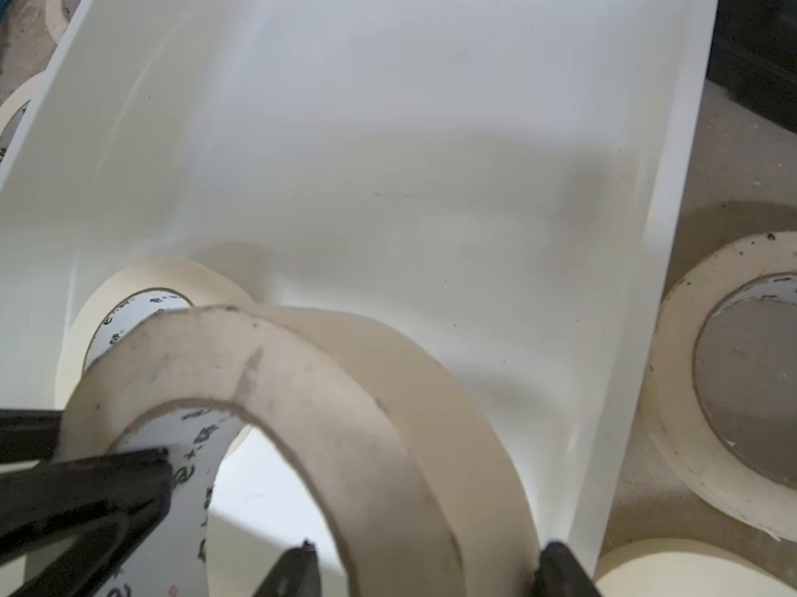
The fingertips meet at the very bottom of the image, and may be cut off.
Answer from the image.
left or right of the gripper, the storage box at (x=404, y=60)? left
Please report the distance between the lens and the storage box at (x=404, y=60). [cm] 33.7 cm
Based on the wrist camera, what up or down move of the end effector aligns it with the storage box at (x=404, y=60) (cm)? 5.6 cm up
